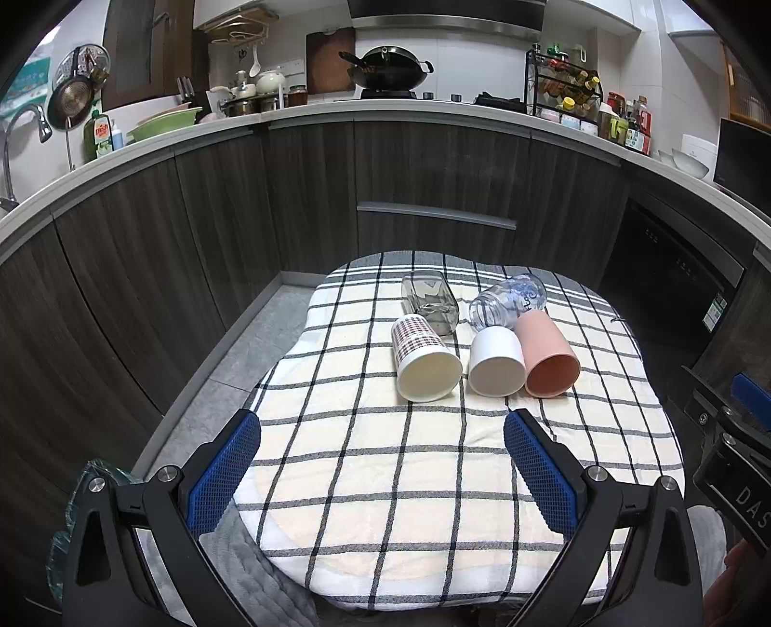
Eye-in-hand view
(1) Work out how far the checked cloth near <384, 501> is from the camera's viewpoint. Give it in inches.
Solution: About 9.5 in
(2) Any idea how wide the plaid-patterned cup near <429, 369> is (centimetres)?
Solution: About 6.4 cm
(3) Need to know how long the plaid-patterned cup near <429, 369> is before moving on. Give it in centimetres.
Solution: About 10.0 cm
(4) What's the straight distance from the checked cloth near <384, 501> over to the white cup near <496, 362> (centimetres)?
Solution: About 18.3 cm
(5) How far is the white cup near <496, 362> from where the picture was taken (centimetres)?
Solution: About 30.2 cm
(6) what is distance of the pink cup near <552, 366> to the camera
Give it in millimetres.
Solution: About 330 mm
